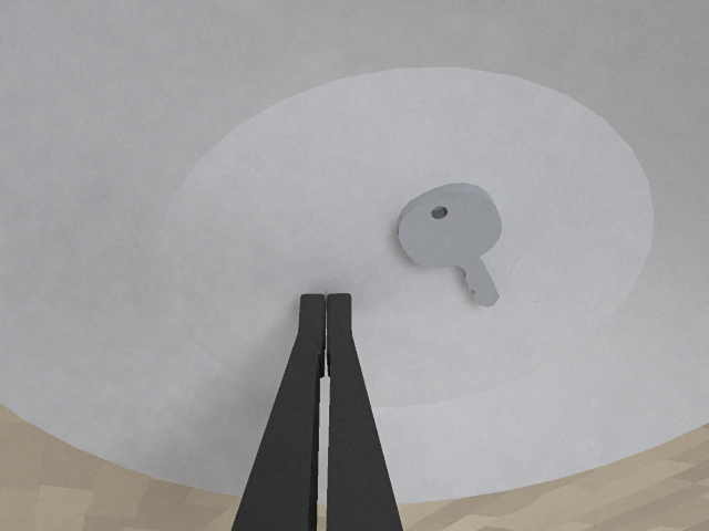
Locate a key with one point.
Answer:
[453,233]

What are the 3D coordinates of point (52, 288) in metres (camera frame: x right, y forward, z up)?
(-0.075, 0.127, -0.006)

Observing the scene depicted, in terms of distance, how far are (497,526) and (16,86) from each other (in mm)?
343

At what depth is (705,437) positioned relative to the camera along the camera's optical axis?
0.240m

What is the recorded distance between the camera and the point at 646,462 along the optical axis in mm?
260

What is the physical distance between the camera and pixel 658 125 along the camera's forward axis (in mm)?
108

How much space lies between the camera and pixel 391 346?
16.8 cm

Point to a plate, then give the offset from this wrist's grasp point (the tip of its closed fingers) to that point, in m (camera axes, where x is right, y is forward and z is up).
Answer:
(305, 188), offset (-0.003, -0.030, 0.030)

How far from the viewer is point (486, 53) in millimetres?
96

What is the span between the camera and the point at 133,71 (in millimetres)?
89

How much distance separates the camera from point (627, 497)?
0.296 metres

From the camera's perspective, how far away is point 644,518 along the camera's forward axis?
12.86 inches

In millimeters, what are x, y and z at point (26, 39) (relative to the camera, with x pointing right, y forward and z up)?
(-50, 79, 35)

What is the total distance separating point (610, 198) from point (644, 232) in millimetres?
18
